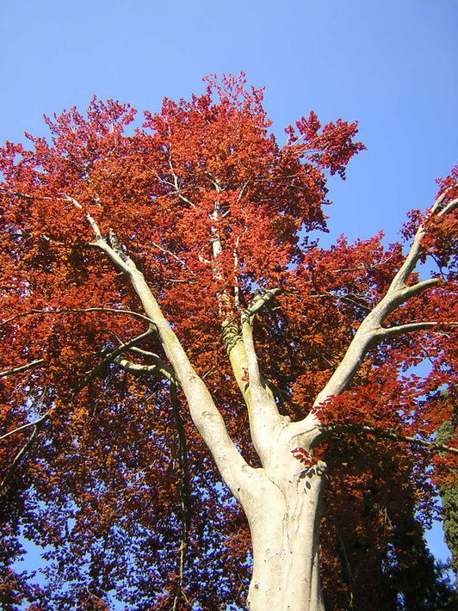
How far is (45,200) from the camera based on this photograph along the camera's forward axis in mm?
10822

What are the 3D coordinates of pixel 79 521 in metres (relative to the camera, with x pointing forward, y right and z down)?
(9.65, -3.34, 4.85)

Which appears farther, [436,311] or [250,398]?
[436,311]

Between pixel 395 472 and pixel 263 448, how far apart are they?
4153mm

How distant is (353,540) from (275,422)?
20.8 feet

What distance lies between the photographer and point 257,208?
40.4 feet

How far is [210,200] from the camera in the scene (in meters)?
11.2

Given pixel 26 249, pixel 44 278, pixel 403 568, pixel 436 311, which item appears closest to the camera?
pixel 436 311

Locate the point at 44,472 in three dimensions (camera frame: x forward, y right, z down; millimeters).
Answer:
(10001, -4285, 3865)

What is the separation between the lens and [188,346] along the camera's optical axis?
32.3 ft

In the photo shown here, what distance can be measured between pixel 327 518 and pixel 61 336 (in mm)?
6157

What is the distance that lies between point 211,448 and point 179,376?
1.29 meters

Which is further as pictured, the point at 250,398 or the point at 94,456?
the point at 94,456

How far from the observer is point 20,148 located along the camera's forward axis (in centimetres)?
1287

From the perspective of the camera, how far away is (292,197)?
13.5 m

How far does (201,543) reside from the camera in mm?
10015

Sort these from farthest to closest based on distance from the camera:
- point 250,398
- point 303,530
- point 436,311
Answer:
1. point 436,311
2. point 250,398
3. point 303,530

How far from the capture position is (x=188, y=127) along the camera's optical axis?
15002 mm

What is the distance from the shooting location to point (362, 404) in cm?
507

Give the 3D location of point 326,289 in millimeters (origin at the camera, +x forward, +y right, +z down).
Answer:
(8896, 2020, -330)

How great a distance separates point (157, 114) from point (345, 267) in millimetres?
9579

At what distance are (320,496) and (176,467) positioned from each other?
20.4 ft

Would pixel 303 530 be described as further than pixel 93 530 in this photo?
No
